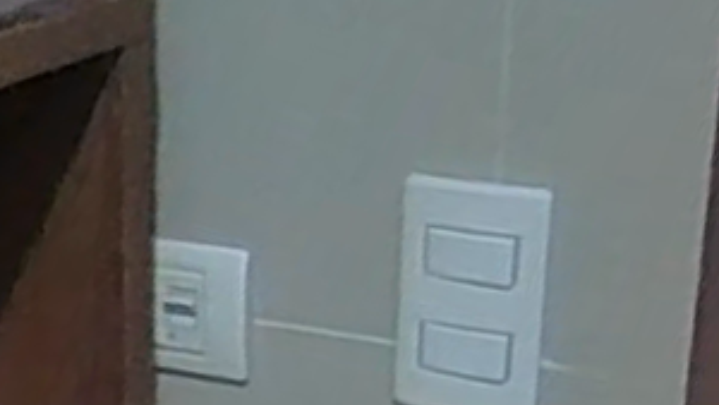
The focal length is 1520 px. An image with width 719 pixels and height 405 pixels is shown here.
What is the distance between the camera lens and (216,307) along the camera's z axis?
2.418 feet

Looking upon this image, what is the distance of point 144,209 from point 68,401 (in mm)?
97

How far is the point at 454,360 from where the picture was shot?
70.0 centimetres

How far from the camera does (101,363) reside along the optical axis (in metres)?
0.68

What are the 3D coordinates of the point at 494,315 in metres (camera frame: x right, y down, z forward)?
(0.061, 0.051, 0.687)

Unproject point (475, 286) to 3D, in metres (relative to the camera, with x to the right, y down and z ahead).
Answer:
(0.052, 0.038, 0.685)

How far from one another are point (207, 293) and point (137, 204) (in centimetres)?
8.9

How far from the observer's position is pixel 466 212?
67.2 centimetres

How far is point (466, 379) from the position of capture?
70.0 cm

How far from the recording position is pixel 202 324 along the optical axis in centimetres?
74.1

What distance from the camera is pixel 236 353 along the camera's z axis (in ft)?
2.45

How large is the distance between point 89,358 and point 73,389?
1.7cm

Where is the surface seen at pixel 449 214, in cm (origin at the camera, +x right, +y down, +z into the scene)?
(3.9, 0.5, 67.4)

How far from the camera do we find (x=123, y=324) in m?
0.68

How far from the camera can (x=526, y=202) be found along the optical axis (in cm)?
66.1
